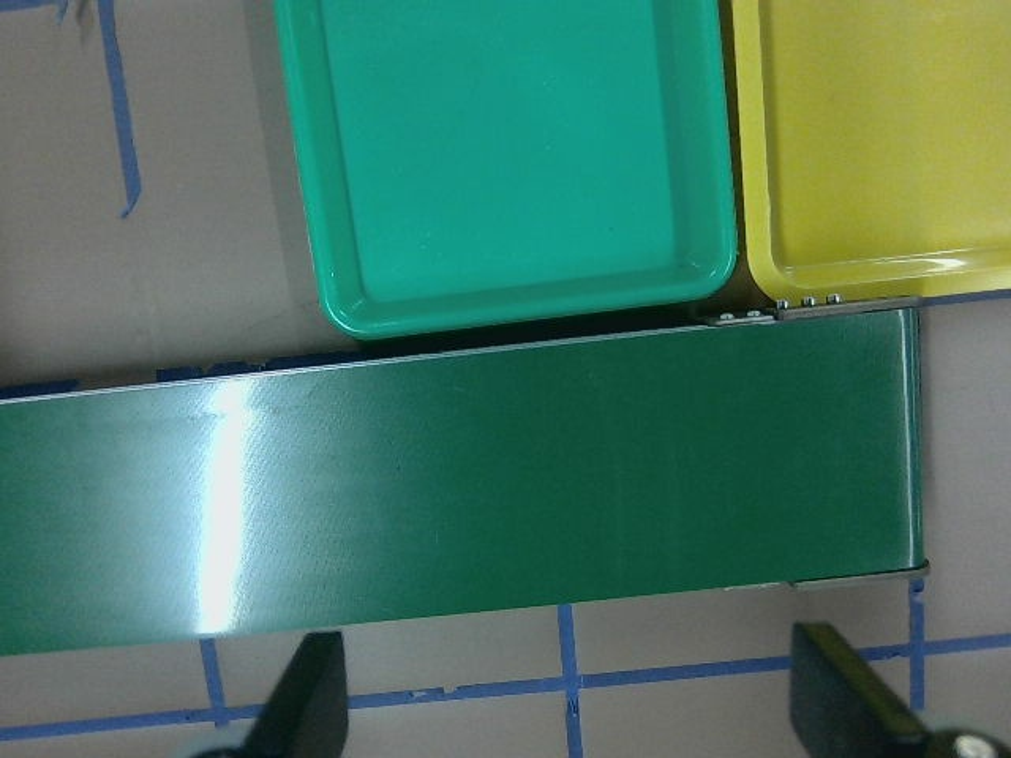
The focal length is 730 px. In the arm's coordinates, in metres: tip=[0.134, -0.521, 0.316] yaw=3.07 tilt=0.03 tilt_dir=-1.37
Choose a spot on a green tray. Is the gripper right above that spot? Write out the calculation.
Green tray: at (517, 158)
Spot straight below the gripper: (535, 447)
Gap right in the image: about -0.006 m
Gap up in the image: about 0.171 m
Image right, in the arm's axes = (cos(yaw), sin(yaw)) = (cos(3.07), sin(3.07)) = (-0.997, 0.072)
Image up, in the arm's axes = (-sin(yaw), cos(yaw)) = (-0.072, -0.997)
Move = gap right * image right + gap up * image up = -0.006 * (-0.997, 0.072) + 0.171 * (-0.072, -0.997) = (-0.006, -0.171) m
Target = tip + move = (0.134, -0.521) + (-0.006, -0.171) = (0.128, -0.692) m
Length of the move = sqrt((-0.006)^2 + (-0.171)^2) = 0.171 m
Lined up (within 0.02 m)? 0.171 >= 0.02, so no
